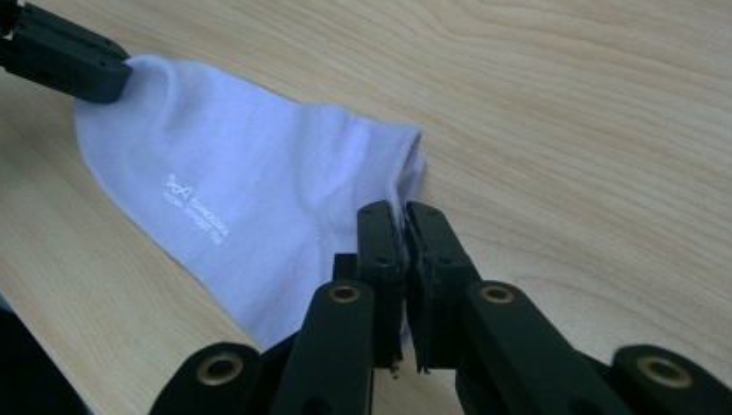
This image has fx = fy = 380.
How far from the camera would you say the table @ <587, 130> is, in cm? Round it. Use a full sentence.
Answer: Seen from the camera, the table @ <587, 130> lies at a depth of 16cm.
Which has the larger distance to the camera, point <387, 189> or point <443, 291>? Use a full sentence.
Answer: As for point <387, 189> and point <443, 291>, the farther away is point <387, 189>.
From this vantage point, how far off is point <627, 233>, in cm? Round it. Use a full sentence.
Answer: The estimated depth of point <627, 233> from the camera is 14cm.
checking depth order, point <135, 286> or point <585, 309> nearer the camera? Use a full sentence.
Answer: Weighing point <135, 286> against point <585, 309> for camera distance, the nearer is point <585, 309>.
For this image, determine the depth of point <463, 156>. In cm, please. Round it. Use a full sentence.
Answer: From where the picture was taken, point <463, 156> is about 16cm away.
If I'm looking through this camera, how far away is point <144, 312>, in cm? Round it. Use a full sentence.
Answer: Point <144, 312> has a depth from the camera of 15cm.
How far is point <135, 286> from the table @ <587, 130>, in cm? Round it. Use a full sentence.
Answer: The actual distance between point <135, 286> and the table @ <587, 130> is close to 20cm.
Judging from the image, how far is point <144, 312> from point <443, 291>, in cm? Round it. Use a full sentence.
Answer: Taking depth into account, point <144, 312> and point <443, 291> are 14cm apart.
